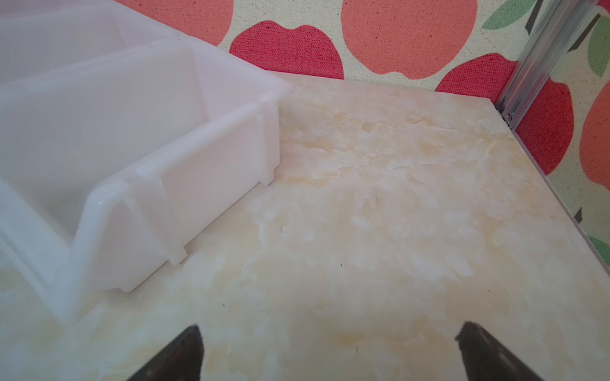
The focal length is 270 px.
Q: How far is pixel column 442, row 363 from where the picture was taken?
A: About 15.5 cm
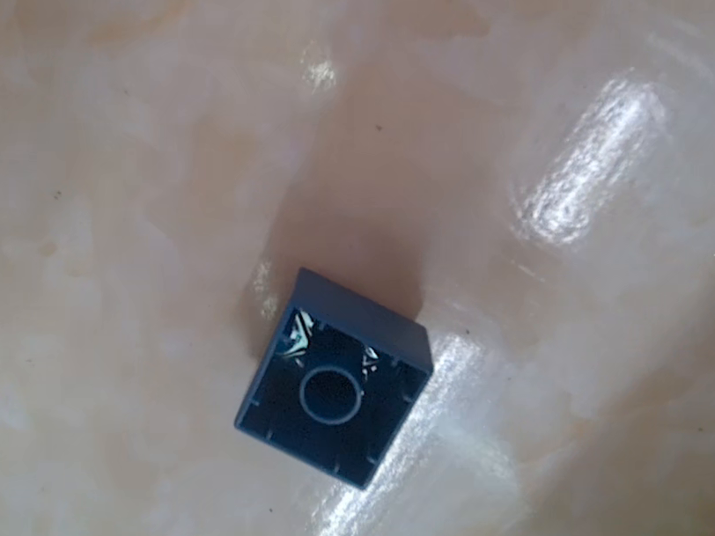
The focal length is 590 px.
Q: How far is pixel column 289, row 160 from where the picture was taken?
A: About 13.1 cm
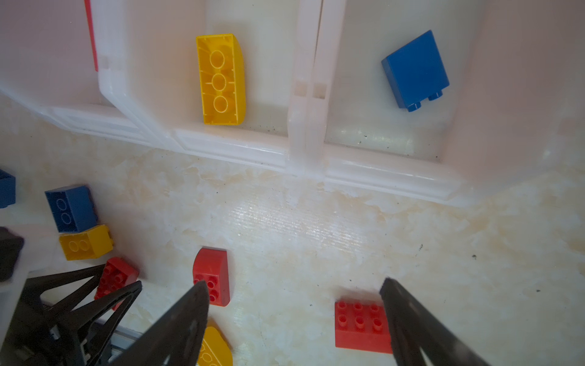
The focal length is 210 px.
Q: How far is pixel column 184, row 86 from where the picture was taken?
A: About 16.7 cm
